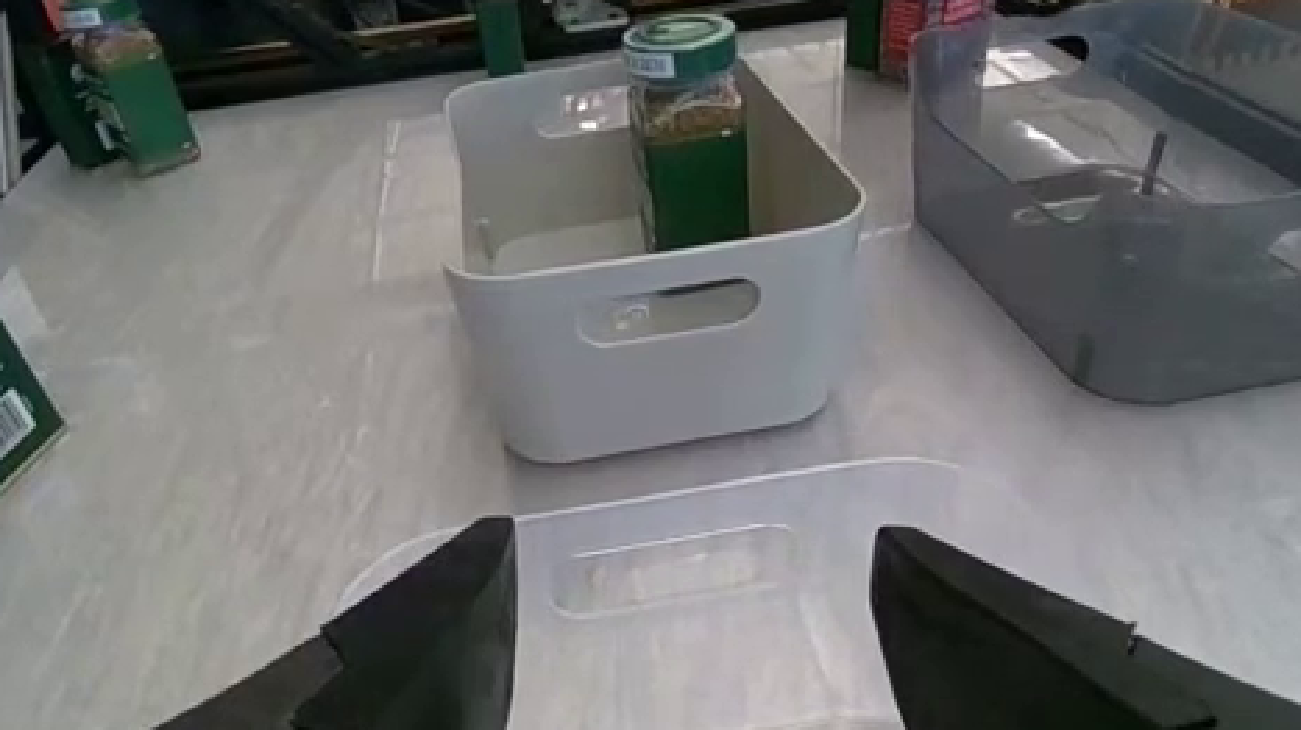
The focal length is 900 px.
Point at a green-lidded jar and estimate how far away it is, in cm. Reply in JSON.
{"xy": [689, 115], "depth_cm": 35.4}
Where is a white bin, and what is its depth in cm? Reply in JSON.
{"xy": [670, 346], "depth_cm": 29.8}
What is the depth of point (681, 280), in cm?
27.6
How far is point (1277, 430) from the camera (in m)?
0.311
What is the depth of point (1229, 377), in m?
0.324
